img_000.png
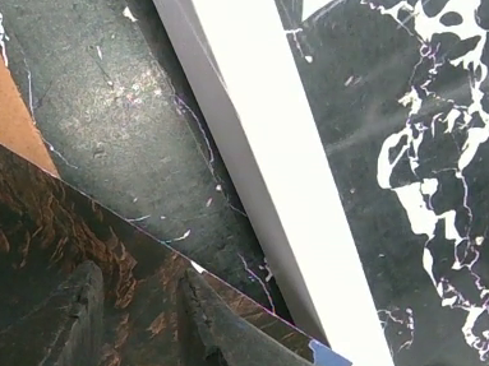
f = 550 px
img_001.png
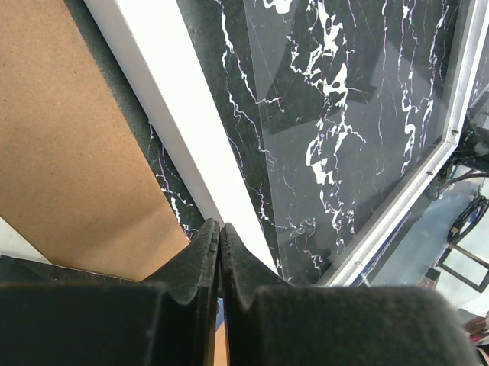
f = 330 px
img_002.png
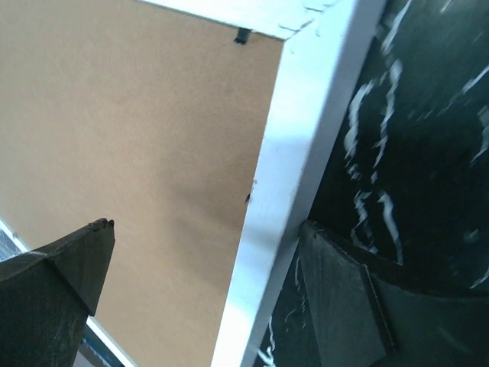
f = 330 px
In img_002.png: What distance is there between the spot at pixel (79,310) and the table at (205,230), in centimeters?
8.8 centimeters

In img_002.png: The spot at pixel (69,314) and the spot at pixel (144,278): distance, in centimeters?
15.8 centimeters

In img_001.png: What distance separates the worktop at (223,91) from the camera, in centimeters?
16.5 centimeters

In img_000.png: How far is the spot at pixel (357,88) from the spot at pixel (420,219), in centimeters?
6.5 centimeters

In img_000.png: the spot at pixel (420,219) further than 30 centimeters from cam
no

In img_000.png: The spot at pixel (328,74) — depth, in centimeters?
18.2 centimeters

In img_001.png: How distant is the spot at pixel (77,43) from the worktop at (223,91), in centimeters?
7.3 centimeters

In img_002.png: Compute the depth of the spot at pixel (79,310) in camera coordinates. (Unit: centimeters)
10.8 centimeters

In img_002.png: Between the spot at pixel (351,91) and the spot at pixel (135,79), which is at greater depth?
the spot at pixel (135,79)

